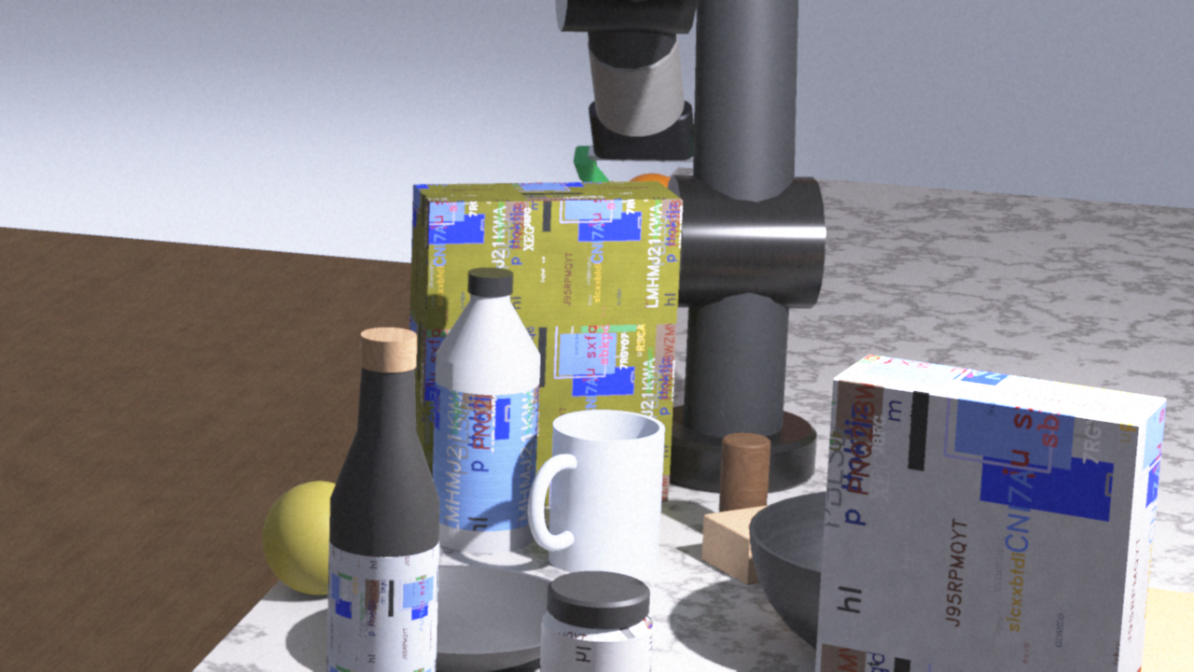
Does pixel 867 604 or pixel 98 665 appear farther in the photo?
pixel 98 665

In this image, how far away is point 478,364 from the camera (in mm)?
1964

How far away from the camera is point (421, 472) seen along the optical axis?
1.63 m

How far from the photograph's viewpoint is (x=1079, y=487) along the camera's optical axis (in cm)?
154.4

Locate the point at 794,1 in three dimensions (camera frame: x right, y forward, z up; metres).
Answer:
(0.138, 2.122, 0.235)

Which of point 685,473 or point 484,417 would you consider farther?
point 685,473

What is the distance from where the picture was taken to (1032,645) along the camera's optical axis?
1574 millimetres

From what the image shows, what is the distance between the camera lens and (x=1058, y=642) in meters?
1.57

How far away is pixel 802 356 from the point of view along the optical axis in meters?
2.52

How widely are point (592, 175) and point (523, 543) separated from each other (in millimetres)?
601

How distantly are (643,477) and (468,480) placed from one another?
0.12 m

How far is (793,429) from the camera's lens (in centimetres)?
217.9

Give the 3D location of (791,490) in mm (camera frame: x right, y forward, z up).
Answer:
(139, 2155, -110)

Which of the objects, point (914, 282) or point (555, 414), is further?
point (914, 282)

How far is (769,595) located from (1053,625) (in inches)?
10.86

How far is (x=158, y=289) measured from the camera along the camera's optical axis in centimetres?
621.0

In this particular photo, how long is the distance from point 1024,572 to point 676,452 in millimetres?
603
